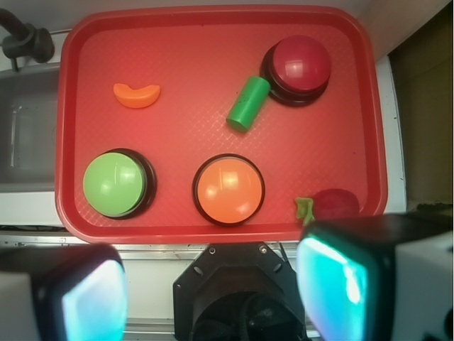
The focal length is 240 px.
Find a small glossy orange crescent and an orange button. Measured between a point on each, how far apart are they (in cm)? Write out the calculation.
Small glossy orange crescent: at (137, 94), depth: about 29.2 cm
Orange button: at (230, 187), depth: about 26.1 cm
Difference across the image: about 16.3 cm
Depth difference = 29.2 - 26.1 = 3.1 cm
Total distance = sqrt(difference across the image^2 + depth difference^2) = sqrt(16.3^2 + 3.1^2) = 16.6 cm
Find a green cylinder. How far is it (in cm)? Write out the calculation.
Position in the image: (247, 104)
Opposite edges: (234, 129), (263, 78)
Apparent size = sqrt((263 - 234)^2 + (129 - 78)^2) = 59 px
Physical size: about 6.9 cm
Distance from the camera = focal length * physical size / apparent size = 240 * 6.9 / 59 = 28.1 cm
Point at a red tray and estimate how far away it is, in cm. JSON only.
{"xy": [185, 57], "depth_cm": 30.8}
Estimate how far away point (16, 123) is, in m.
0.32
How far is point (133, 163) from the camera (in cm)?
26.3
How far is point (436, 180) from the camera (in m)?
0.27
